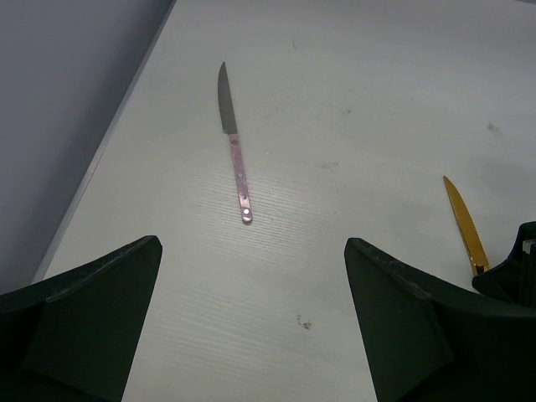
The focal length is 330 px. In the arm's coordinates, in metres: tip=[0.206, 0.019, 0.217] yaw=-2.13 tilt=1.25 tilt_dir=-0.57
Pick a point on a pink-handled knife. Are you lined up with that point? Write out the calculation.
Pink-handled knife: pixel (236, 160)
Going straight down, the gripper lands at: (254, 294)
Gap right in the image ≈ -0.023 m
Gap up in the image ≈ 0.158 m
Image right, in the arm's axes = (cos(yaw), sin(yaw)) = (cos(-2.13), sin(-2.13)) = (-0.531, -0.848)
Image up, in the arm's axes = (-sin(yaw), cos(yaw)) = (0.848, -0.531)
Move = gap right * image right + gap up * image up = -0.023 * (-0.531, -0.848) + 0.158 * (0.848, -0.531) = (0.146, -0.064) m
Target = tip + move = (0.206, 0.019) + (0.146, -0.064) = (0.352, -0.045) m
Length of the move = sqrt(0.146^2 + (-0.064)^2) = 0.159 m
Lined up (within 0.02 m)? 0.159 >= 0.02, so no
